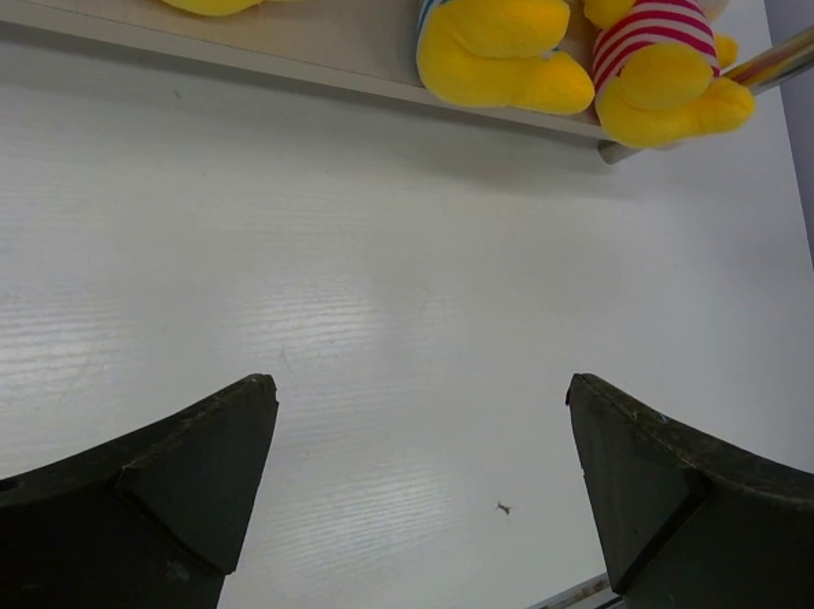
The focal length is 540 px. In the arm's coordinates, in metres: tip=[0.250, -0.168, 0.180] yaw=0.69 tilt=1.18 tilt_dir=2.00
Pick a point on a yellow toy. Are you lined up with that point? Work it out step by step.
Yellow toy: pixel (663, 91)
Where the gripper would land if lowered straight down: (266, 413)
Gap right in the picture ~ 0.193 m
Gap up in the picture ~ 0.192 m
Picture right, in the arm's axes = (cos(yaw), sin(yaw)) = (cos(0.69), sin(0.69)) = (0.771, 0.637)
Picture up, in the arm's axes = (-sin(yaw), cos(yaw)) = (-0.637, 0.771)
Move = gap right * picture right + gap up * picture up = 0.193 * (0.771, 0.637) + 0.192 * (-0.637, 0.771) = (0.026, 0.271) m
Goal = tip + move = (0.250, -0.168) + (0.026, 0.271) = (0.276, 0.103) m
Distance to move = sqrt(0.026**2 + 0.271**2) = 0.272 m
Lined up (within 0.02 m)? 0.272 >= 0.02, so no
